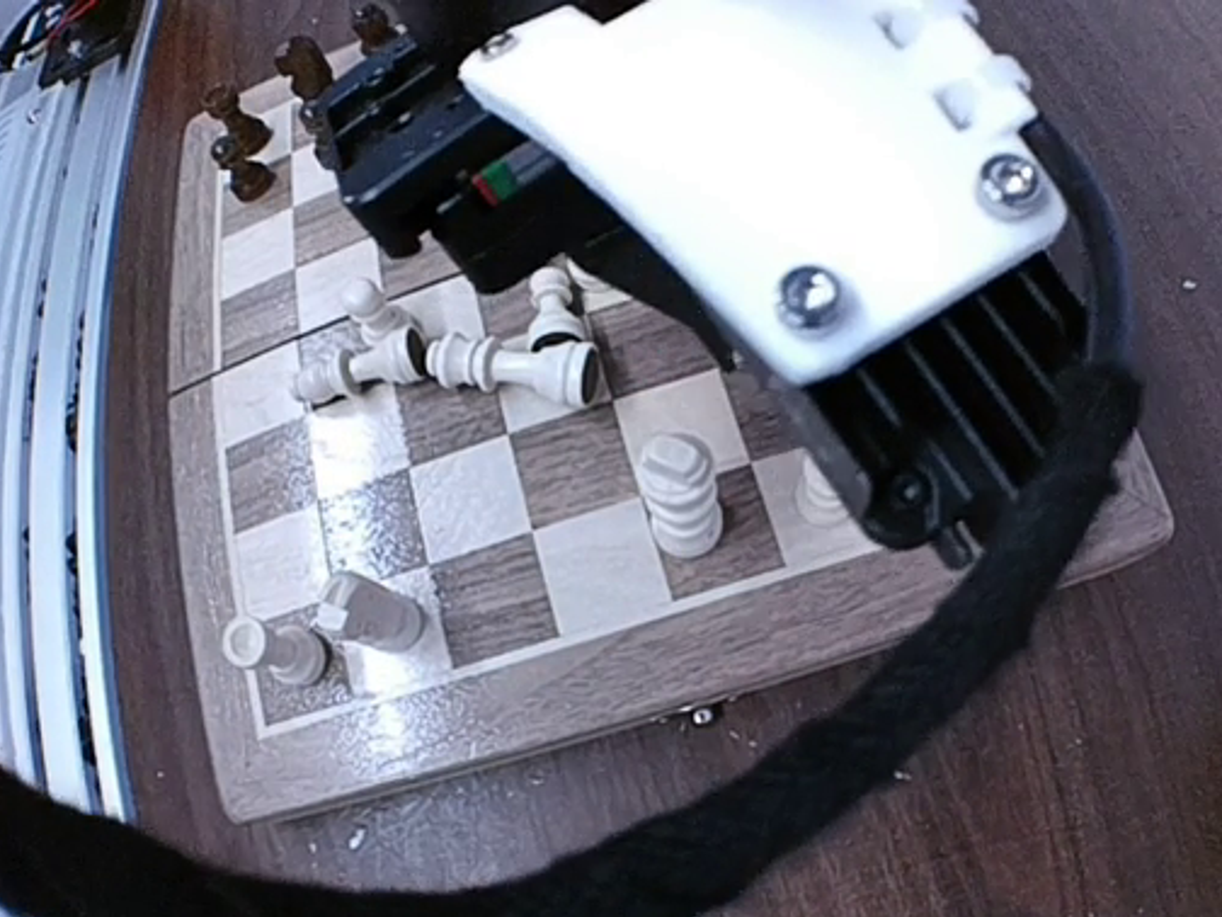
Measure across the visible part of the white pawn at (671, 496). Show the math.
Physical span ≈ 1.5 cm
Edges: (645, 501), (717, 490)
Span in the image = √((717 − 645)² + (501 − 490)²) = 73 px
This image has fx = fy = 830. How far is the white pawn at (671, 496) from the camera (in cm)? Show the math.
Depth = focal length × physical span / span in the image = 830 × 1.5 / 73 = 17.1 cm
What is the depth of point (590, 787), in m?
0.226
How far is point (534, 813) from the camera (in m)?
0.225
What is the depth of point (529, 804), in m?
0.226
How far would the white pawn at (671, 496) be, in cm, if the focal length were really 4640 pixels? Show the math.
Depth = focal length × physical span / span in the image = 4640 × 1.5 / 73 = 95.3 cm
